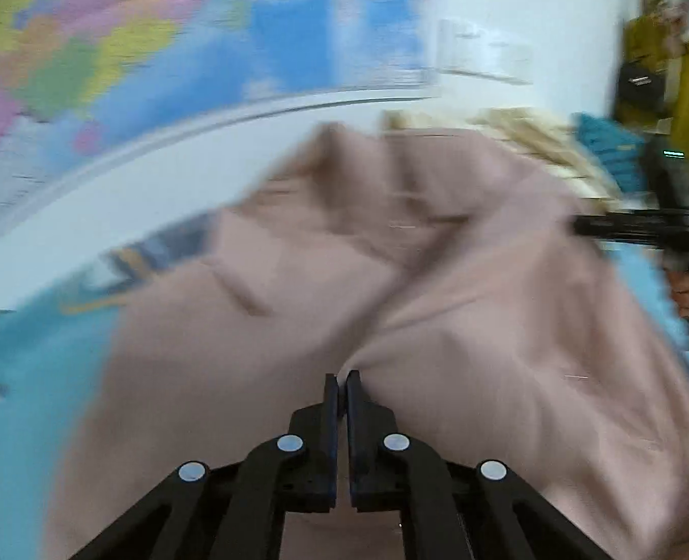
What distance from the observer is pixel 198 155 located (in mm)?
278

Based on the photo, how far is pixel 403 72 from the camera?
12.92 inches

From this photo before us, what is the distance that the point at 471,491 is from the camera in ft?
0.203

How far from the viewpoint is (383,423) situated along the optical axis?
3.52 inches

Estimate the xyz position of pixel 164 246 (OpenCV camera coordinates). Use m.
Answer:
(-0.202, -0.041, 0.311)

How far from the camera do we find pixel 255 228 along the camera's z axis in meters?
0.318

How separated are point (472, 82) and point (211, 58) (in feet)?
1.212

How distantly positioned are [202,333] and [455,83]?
45.5cm

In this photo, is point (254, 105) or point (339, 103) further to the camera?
point (339, 103)

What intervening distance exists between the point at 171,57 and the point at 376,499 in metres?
0.335

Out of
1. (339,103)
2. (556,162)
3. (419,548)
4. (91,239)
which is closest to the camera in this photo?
(419,548)

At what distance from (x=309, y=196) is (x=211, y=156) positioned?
11.5 cm

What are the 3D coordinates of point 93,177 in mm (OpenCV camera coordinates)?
(-243, -106, 222)

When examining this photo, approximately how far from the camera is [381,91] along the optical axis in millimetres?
334

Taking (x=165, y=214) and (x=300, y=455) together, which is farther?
(x=165, y=214)

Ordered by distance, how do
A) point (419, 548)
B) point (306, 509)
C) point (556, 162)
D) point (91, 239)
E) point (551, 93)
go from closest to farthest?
1. point (419, 548)
2. point (306, 509)
3. point (91, 239)
4. point (556, 162)
5. point (551, 93)

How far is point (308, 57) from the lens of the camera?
26.8cm

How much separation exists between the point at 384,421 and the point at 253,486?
4.6cm

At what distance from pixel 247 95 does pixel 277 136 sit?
0.195 ft

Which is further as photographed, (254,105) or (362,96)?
(362,96)

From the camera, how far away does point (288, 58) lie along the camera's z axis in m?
0.259

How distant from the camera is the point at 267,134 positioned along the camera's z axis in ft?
0.996

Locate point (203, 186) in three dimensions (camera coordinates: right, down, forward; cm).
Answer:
(-14.9, -10.2, 30.0)
